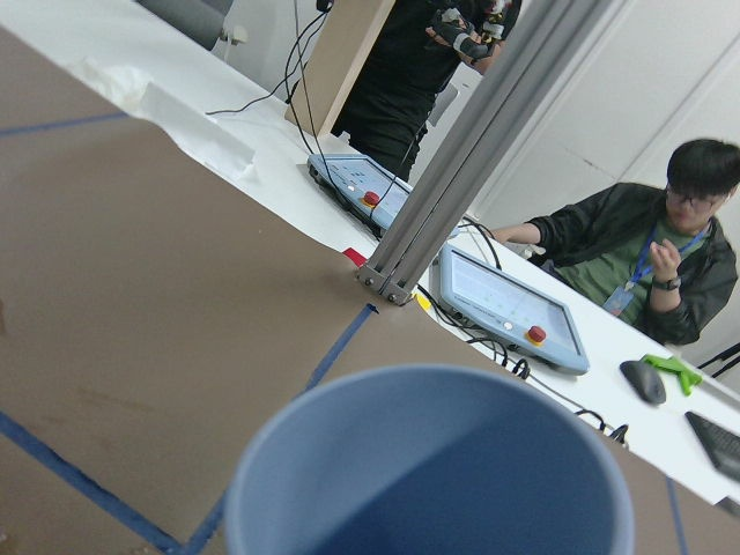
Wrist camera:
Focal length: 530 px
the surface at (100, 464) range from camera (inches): 12.9
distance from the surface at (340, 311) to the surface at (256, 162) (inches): 20.8
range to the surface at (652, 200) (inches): 67.2
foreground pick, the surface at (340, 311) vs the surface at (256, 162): surface at (340, 311)
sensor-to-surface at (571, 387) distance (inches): 35.5
